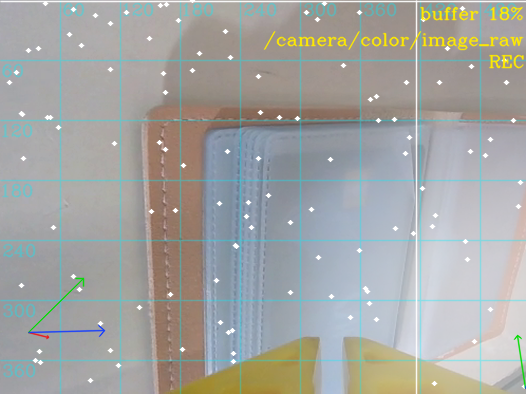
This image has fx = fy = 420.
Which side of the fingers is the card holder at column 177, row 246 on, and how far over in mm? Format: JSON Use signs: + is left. {"left_mm": 35}
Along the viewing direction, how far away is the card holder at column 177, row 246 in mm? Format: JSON {"answer_mm": 94}
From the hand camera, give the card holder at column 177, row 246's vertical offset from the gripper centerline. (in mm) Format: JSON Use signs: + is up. {"up_mm": 22}
